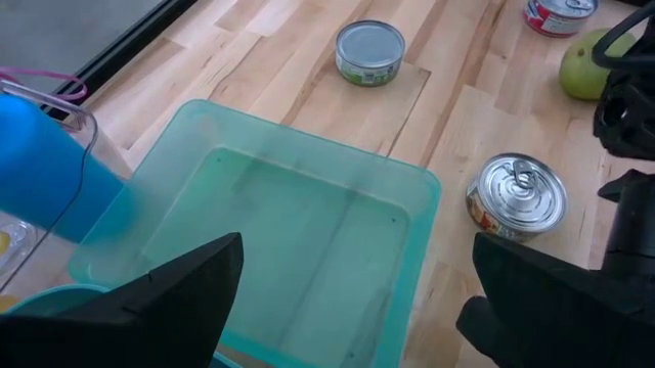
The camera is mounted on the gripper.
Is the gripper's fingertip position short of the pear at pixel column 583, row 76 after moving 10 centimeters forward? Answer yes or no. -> yes
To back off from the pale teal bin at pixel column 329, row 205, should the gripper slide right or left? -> right
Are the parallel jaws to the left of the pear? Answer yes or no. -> yes
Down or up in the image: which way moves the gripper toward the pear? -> up
